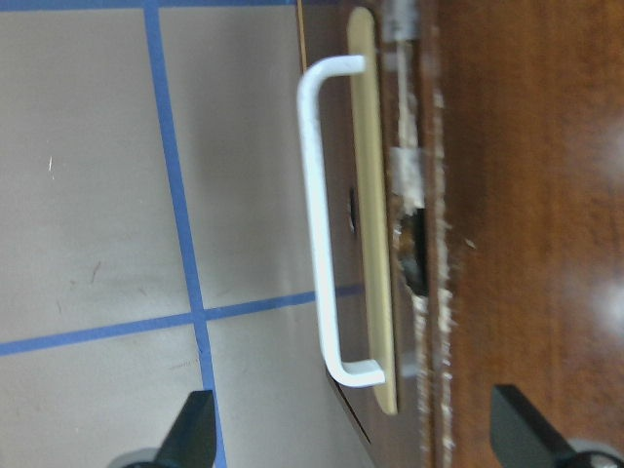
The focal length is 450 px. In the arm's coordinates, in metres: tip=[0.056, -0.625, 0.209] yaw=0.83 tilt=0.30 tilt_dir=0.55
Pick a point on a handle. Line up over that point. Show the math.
Handle: pixel (365, 372)
Where the gripper would land: (253, 255)
Gap right in the image ≈ 0.034 m
Gap up in the image ≈ -0.031 m
Image right, in the arm's axes = (cos(yaw), sin(yaw)) = (cos(0.83), sin(0.83)) = (0.675, 0.738)
Image up, in the arm's axes = (-sin(yaw), cos(yaw)) = (-0.738, 0.675)
Move = gap right · image right + gap up · image up = 0.034 · (0.675, 0.738) + (-0.031) · (-0.738, 0.675) = (0.046, 0.004) m
Goal = tip + move = (0.056, -0.625) + (0.046, 0.004) = (0.102, -0.621) m
Distance to move = √(0.046² + 0.004²) = 0.046 m
Already lined up (within 0.02 m)? 0.046 ≥ 0.02, so no
